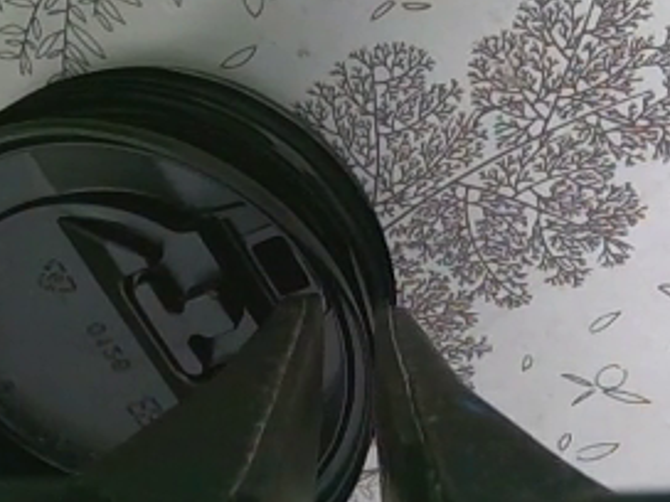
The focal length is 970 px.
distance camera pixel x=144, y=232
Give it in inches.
6.4 inches.
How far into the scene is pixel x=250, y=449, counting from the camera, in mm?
88 millimeters.
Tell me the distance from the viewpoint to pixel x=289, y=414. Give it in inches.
4.1 inches.
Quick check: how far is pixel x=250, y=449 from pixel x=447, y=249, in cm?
12.2 centimeters.
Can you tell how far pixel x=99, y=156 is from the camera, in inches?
6.2 inches.
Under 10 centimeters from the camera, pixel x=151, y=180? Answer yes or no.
No.
